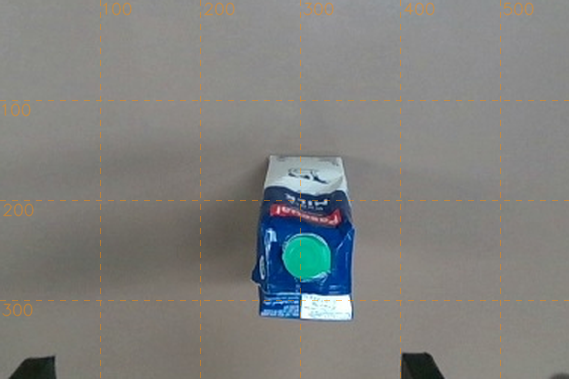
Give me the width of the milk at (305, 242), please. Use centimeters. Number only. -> 7.3
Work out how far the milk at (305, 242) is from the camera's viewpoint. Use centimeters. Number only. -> 43.3
